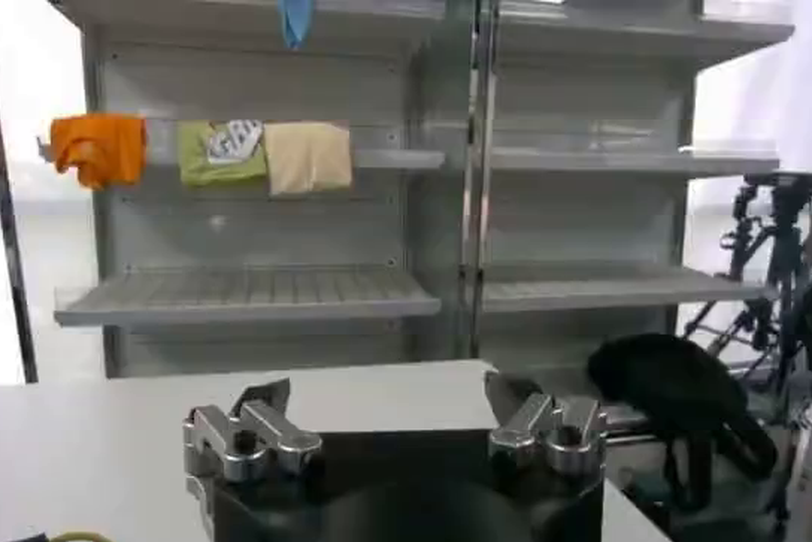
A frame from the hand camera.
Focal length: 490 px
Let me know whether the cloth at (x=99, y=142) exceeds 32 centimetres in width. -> no
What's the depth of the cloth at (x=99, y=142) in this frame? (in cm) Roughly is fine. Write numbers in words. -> one hundred two centimetres
